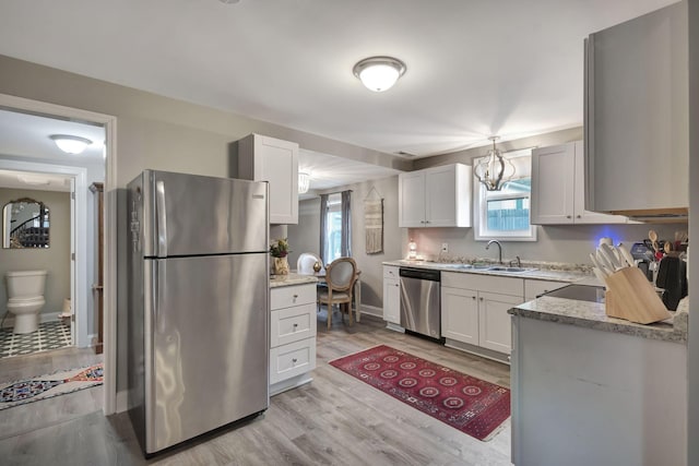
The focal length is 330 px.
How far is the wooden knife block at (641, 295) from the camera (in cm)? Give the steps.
Opposite edges: (605, 312), (669, 312)
Physical span ≈ 24.8 cm
Span in the image = 669 - 605 = 64 px
Depth = focal length × physical span / span in the image = 330 × 24.8 / 64 = 127.9 cm
